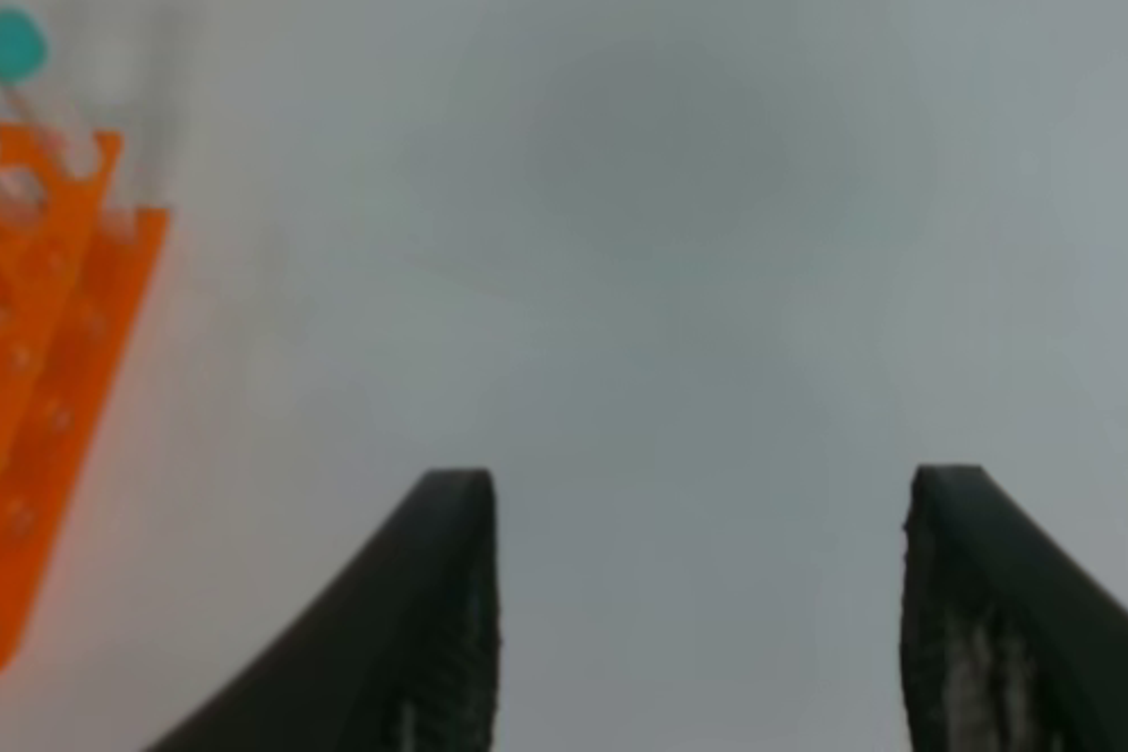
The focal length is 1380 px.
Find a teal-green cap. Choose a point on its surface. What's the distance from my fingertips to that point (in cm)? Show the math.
Where the fingertips would meet: pixel (688, 553), depth ≈ 12.0 cm
Teal-green cap: pixel (7, 48), depth ≈ 38.0 cm
Ahead = object depth − fingertip depth = 38.0 − 12.0 = 26.0 cm
Right of the fingertips ≈ -18.0 cm
Down from the fingertips ≈ -7.4 cm
Total distance = √(ahead² + right² + down²) = √(26.0² + (-18.0)² + (-7.4)²) = 32.5 cm
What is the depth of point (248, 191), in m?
0.49
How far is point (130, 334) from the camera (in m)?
0.46
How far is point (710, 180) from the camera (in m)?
0.50
